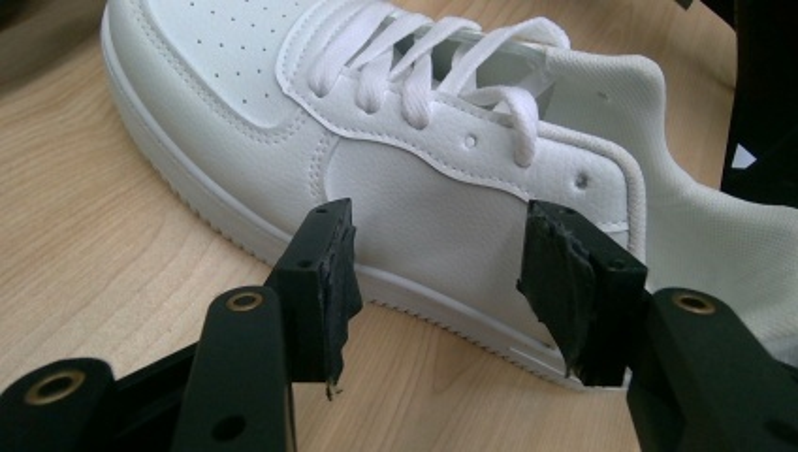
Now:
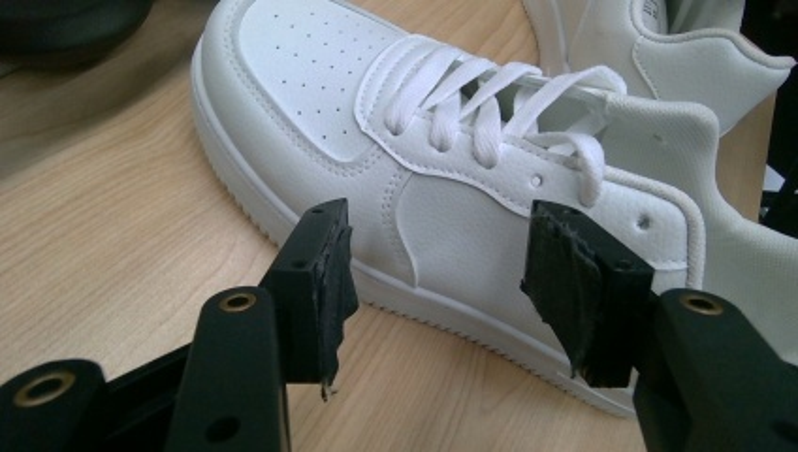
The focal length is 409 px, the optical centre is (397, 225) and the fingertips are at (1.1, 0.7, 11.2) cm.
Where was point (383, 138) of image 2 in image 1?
[307, 100]
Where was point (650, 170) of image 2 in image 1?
[590, 128]
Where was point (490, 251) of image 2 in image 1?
[428, 221]
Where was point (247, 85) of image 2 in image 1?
[157, 46]
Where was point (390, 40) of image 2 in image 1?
out of view
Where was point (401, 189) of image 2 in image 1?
[329, 155]
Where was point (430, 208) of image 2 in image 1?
[360, 175]
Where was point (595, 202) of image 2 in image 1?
[531, 161]
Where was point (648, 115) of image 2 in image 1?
[590, 71]
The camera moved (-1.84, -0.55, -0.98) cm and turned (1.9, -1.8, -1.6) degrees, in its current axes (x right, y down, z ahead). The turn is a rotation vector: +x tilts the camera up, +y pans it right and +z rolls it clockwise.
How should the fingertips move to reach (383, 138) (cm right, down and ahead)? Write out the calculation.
Same point in image 1: (307, 100)
Lens distortion: small
Without the rotation = (307, 100) rotated by (-1.9, 1.8, 1.6) degrees = (324, 113)
Shift in x = 324 - 383 = -59 px
Pixels from centre = 324 - 397 = -73 px
Depth = (focal length * move right - pixels from centre * move ahead) / shift = (409 * (-1.84) - (-73) * (-0.98)) / (-59) = (-752.56 - 71.54) / (-59) = -824.1 / (-59) = 14.0 cm
Right of the camera = (x - centre x) * depth / focal length = (383 - 397) * 14.0 / 409 = -0.5 cm
Down from the camera = (y - centre y) * depth / focal length = (138 - 225) * 14.0 / 409 = -3.0 cm
Offset = (right, down, depth) - fingertips = (-0.5, -3.0, 14.0) - (1.1, 0.7, 11.2) = (-1.6, -3.7, 2.8) cm
If I closed now, would that point be between the fingertips? no
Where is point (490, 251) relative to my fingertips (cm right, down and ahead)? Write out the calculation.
Same point in image 1: (428, 221)
Lens distortion: small
Without the rotation = (428, 221) rotated by (-1.9, 1.8, 1.6) degrees = (441, 236)
Shift in x = 441 - 490 = -49 px
Pixels from centre = 441 - 397 = 44 px
Depth = (focal length * move right - pixels from centre * move ahead) / shift = (409 * (-1.84) - 44 * (-0.98)) / (-49) = (-752.56 - (-43.12)) / (-49) = -709.44 / (-49) = 14.5 cm
Right of the camera = (x - centre x) * depth / focal length = (490 - 397) * 14.5 / 409 = 3.3 cm
Down from the camera = (y - centre y) * depth / focal length = (251 - 225) * 14.5 / 409 = 0.9 cm
Offset = (right, down, depth) - fingertips = (3.3, 0.9, 14.5) - (1.1, 0.7, 11.2) = (2.2, 0.2, 3.3) cm
If I closed now, would that point be between the fingertips? no
